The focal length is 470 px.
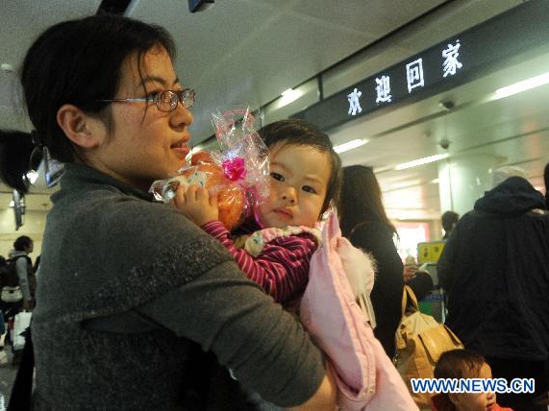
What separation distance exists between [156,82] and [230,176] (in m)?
0.27

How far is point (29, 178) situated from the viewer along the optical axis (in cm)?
135

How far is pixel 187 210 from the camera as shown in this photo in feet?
2.93

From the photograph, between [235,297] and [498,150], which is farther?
[498,150]

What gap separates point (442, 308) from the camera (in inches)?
172

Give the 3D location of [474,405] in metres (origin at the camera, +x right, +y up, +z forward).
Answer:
(0.88, -0.88, 2.05)

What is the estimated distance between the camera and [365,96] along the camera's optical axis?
358 centimetres

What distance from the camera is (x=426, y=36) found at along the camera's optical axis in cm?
391

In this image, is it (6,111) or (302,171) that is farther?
(6,111)

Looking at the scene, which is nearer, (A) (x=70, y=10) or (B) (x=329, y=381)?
(B) (x=329, y=381)

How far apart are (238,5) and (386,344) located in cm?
255

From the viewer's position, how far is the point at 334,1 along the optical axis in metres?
3.33

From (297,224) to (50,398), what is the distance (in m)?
0.67

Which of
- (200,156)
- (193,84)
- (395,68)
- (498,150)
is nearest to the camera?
(200,156)

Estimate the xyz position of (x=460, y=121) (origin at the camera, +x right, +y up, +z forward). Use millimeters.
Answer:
(2491, 1129, 6268)

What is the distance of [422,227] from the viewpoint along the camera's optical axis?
2123 cm

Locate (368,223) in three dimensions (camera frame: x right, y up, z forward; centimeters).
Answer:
(44, -8, 218)

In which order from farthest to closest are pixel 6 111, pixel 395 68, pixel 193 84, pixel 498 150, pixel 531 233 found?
pixel 498 150
pixel 6 111
pixel 193 84
pixel 395 68
pixel 531 233

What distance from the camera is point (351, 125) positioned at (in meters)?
3.78

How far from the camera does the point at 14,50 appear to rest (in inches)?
160

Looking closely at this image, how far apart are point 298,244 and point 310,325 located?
20cm

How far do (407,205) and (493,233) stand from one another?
14150mm

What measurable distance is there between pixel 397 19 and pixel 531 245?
2047 millimetres
